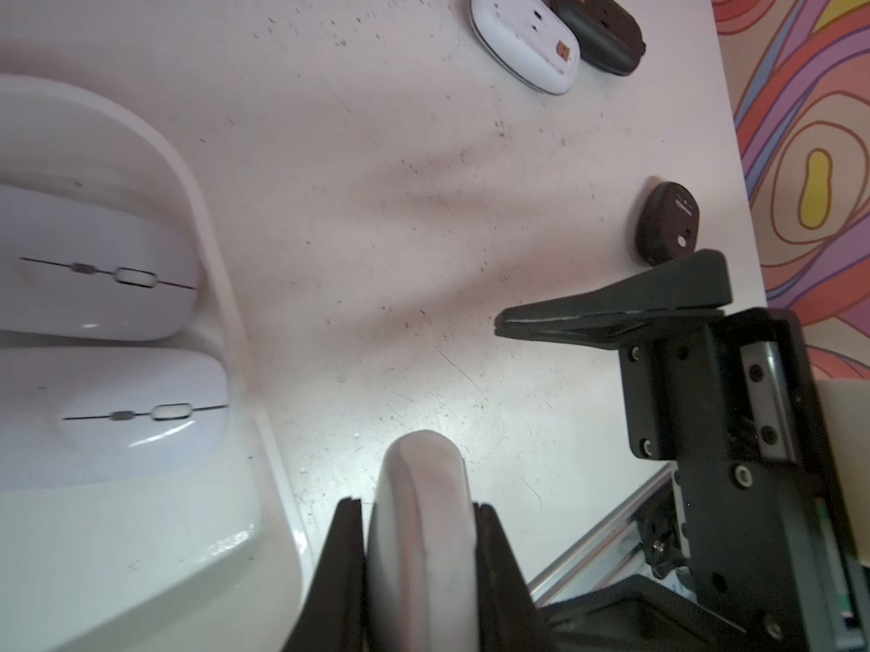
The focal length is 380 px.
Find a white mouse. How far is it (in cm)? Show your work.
Pixel: (17, 259)
Opposite edges: (36, 332), (56, 196)
Size in pixels = sqrt((56 - 36)**2 + (332 - 196)**2) = 137 px
Actual size ~ 5.6 cm
Distance from the camera = focal length * actual size / size in pixels = 380 * 5.6 / 137 = 15.5 cm
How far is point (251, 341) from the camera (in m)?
0.218
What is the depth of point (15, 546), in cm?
17.0
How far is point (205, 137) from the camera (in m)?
0.211
